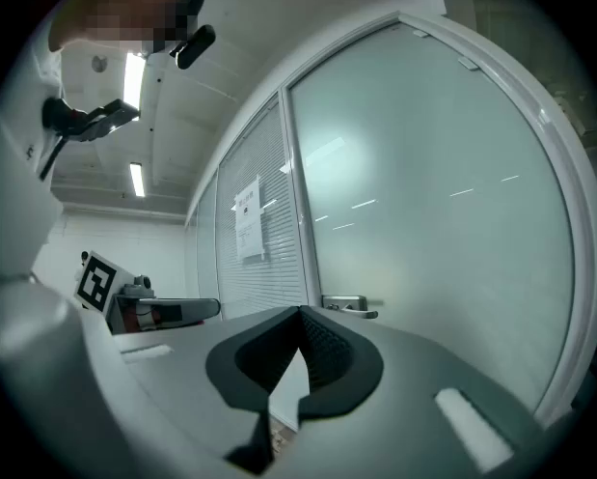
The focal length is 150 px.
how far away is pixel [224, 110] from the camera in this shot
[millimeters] About 1780 mm from the camera.
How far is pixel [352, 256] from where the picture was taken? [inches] 18.7 in.
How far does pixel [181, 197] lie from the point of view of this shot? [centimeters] The depth is 335.1 cm.
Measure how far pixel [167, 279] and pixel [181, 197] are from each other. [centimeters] They're about 231.9 cm apart.
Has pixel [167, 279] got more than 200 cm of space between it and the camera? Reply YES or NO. YES
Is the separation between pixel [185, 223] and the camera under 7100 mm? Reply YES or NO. YES
